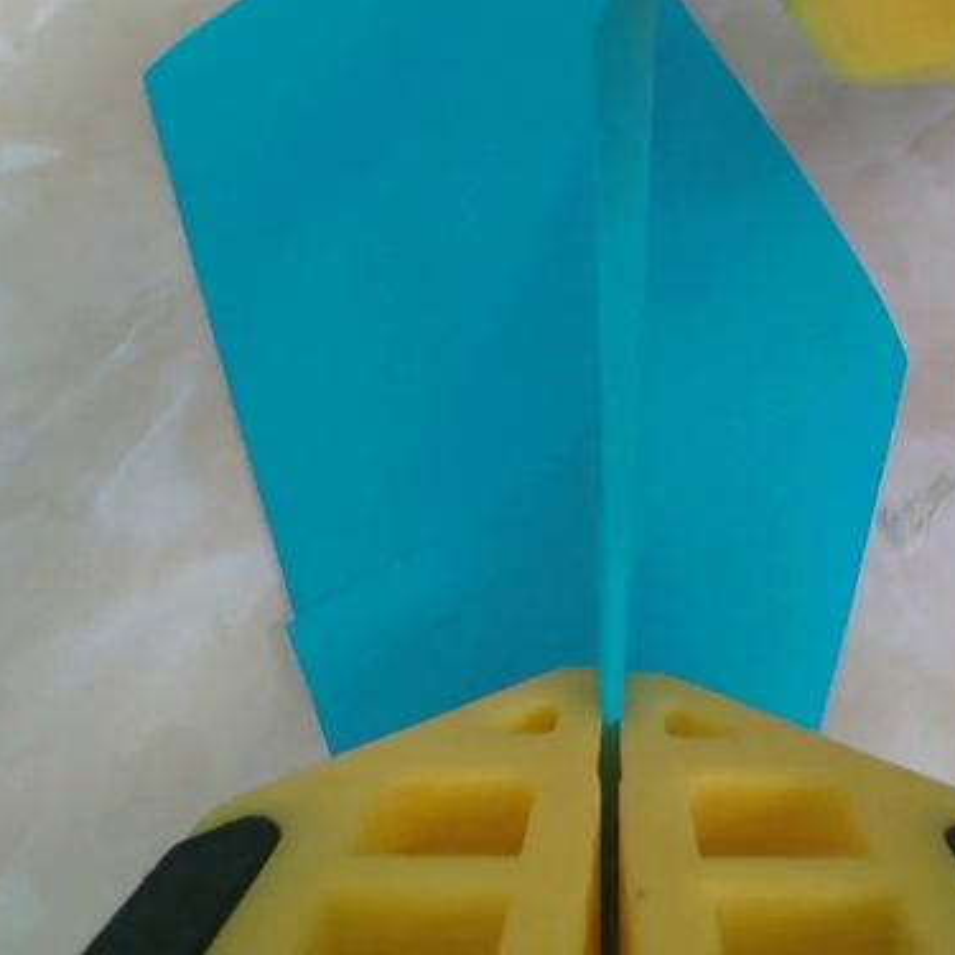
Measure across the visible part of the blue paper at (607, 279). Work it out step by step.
True size ~ 9.4 cm
Edges: (229, 380), (830, 220)
Apparent size = sqrt((830 - 229)**2 + (380 - 220)**2) = 622 px
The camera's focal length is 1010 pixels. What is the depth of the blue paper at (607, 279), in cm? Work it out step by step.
Distance = focal length * true size / apparent size = 1010 * 9.4 / 622 = 15.3 cm
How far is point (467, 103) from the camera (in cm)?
16.5
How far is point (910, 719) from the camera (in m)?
0.12
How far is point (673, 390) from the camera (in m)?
0.15
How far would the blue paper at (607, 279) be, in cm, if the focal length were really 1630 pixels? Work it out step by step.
Distance = focal length * true size / apparent size = 1630 * 9.4 / 622 = 24.6 cm
